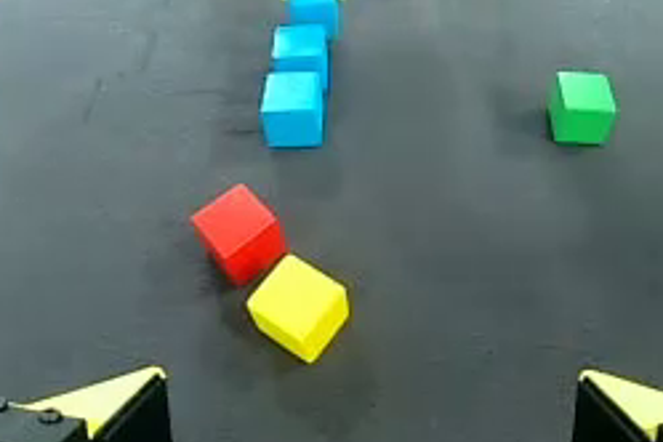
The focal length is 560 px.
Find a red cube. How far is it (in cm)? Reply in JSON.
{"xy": [238, 232], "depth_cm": 25.4}
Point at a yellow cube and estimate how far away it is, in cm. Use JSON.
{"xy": [296, 307], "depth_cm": 22.9}
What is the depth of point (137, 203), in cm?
30.0
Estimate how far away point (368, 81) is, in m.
0.351
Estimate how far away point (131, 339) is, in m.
0.250
